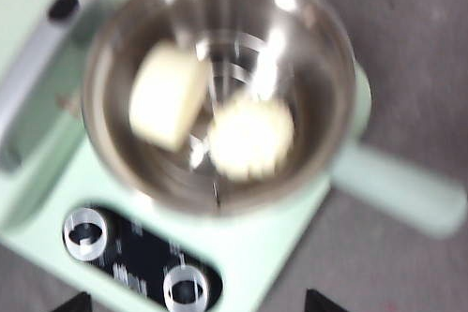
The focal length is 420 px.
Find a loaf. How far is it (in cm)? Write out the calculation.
Pixel: (168, 95)
Endpoints: (146, 140), (187, 51)
Size in pixels = sqrt((187 - 146)**2 + (140 - 51)**2) = 98 px
Real size ~ 6.1 cm
Distance from the camera = focal length * real size / size in pixels = 420 * 6.1 / 98 = 26.1 cm
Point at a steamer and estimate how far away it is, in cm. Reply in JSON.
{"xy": [219, 181], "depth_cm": 26.3}
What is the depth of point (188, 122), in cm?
27.5
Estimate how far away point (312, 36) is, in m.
0.238
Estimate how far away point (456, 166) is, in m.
0.365
